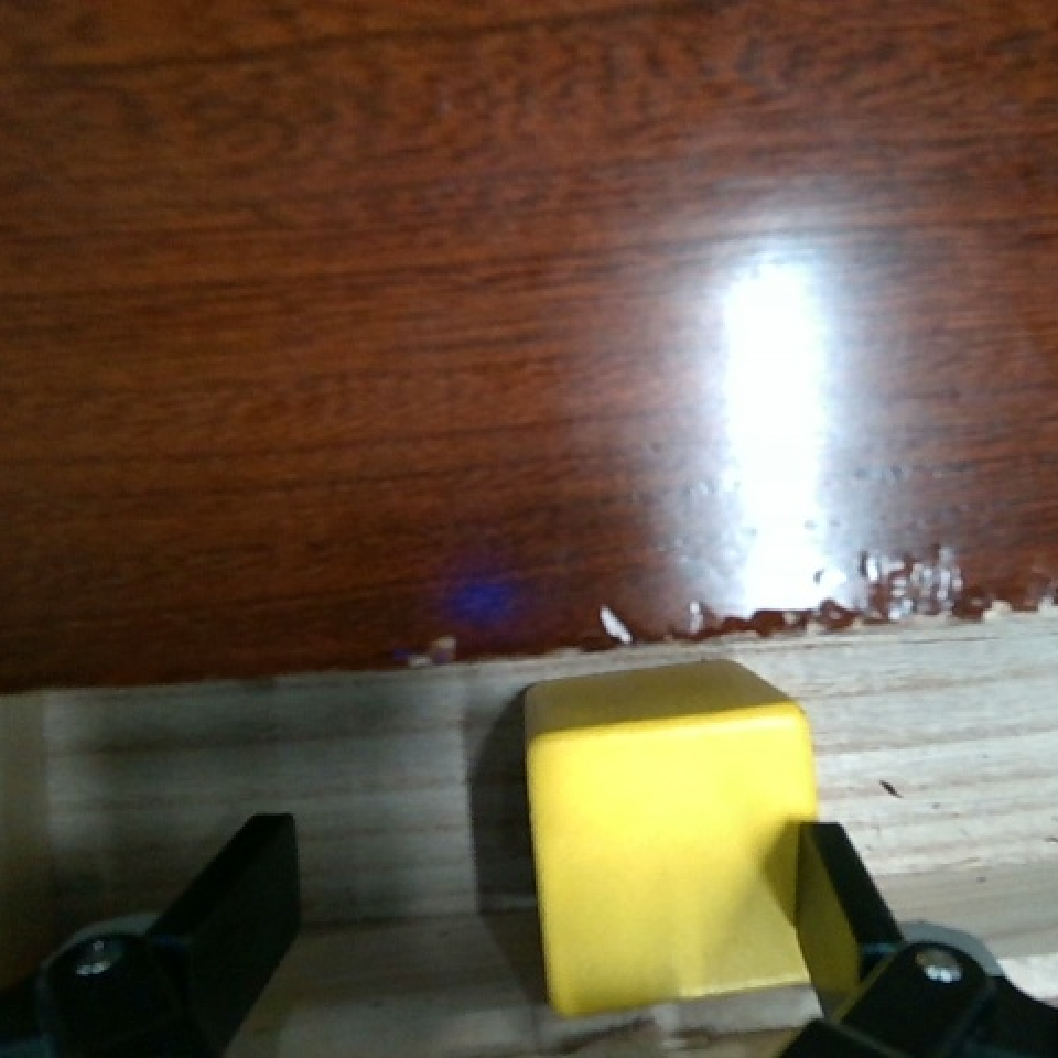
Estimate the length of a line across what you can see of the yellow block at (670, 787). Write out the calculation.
Actual size ≈ 5.9 cm
Opposite edges: (657, 669), (694, 996)
Size in the image = √((694 - 657)² + (996 - 669)²) = 329 px
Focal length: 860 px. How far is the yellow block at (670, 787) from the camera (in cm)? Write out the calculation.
Distance from the camera = focal length × actual size / size in the image = 860 × 5.9 / 329 = 15.4 cm
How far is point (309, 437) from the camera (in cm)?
10.1
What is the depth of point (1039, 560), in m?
0.110
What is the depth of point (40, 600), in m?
0.099
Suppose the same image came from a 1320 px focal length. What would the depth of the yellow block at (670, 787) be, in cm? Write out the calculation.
Distance from the camera = focal length × actual size / size in the image = 1320 × 5.9 / 329 = 23.7 cm
